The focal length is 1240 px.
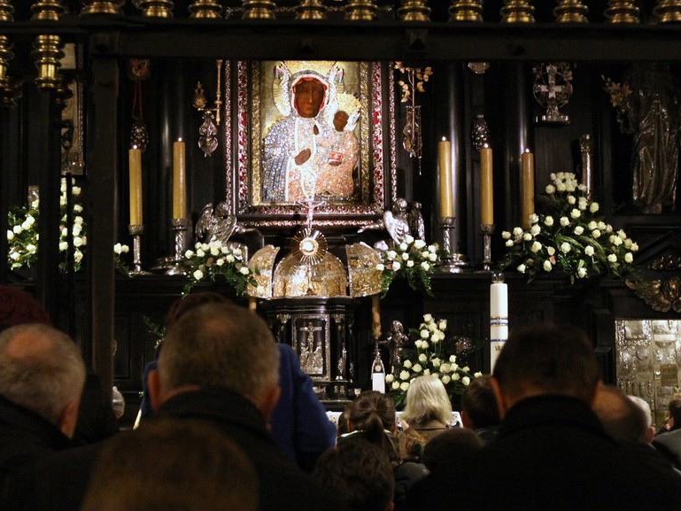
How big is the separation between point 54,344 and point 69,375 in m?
0.09

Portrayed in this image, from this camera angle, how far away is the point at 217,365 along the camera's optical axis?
2.60 meters

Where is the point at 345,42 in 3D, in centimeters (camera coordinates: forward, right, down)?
(494, 2, -85)

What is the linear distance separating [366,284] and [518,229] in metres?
1.41

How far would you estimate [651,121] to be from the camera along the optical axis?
11737 millimetres

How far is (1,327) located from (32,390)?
2.91 feet

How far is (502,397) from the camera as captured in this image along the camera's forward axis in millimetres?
2808

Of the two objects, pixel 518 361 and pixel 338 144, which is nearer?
pixel 518 361

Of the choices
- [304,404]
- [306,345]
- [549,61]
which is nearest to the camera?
[304,404]

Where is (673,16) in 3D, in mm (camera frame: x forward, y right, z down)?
(5088, 1364, -979)

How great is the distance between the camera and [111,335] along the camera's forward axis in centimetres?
479

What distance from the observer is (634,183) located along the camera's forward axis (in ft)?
38.6

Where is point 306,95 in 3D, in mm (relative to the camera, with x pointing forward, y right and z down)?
(11754, -318, -1517)

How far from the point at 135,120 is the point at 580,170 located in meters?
4.21

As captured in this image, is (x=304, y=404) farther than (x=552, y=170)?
No

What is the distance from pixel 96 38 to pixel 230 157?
6862 millimetres

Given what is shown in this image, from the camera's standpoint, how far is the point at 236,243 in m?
11.5

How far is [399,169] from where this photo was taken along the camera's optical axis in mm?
11720

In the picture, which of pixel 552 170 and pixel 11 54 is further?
pixel 552 170

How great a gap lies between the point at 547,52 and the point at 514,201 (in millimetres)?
6651

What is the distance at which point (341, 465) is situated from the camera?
11.2 feet

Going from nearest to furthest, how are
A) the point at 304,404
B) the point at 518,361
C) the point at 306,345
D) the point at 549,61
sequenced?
the point at 518,361
the point at 304,404
the point at 549,61
the point at 306,345

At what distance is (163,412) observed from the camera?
8.34 ft
